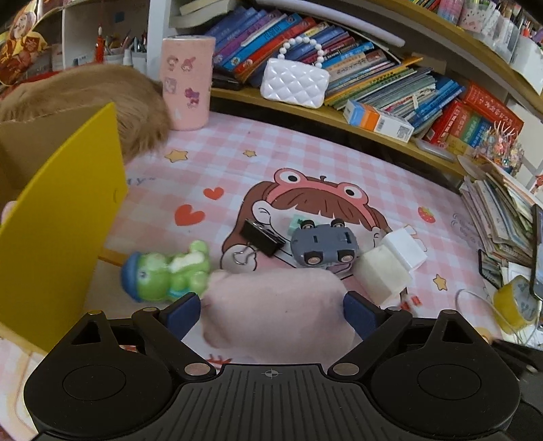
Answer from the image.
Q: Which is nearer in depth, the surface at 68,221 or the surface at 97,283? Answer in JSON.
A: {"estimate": "surface at 68,221"}
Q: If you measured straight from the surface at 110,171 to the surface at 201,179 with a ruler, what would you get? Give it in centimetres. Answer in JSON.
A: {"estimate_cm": 12.1}
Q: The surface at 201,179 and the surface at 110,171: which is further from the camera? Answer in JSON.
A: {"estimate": "surface at 201,179"}
